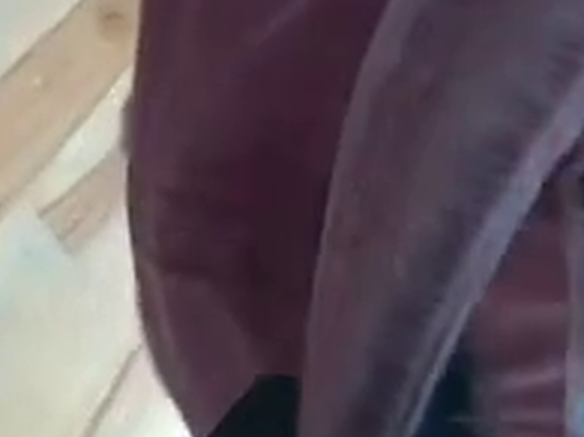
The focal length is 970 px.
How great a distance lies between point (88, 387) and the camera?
1.415 feet

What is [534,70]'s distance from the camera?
0.077 meters

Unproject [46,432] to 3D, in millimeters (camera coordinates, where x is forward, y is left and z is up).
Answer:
(410, 105, -92)

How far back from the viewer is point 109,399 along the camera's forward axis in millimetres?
441

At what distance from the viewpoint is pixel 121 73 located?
1.522ft

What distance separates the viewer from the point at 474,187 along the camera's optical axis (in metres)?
0.078

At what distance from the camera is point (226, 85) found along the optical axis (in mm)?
135

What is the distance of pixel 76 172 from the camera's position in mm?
435

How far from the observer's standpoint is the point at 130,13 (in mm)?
473

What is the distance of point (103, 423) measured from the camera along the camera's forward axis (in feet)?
1.430

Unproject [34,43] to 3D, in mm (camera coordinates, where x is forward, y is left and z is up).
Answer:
(422, 112, 75)

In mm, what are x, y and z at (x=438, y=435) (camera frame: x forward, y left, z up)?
(88, -13, -20)
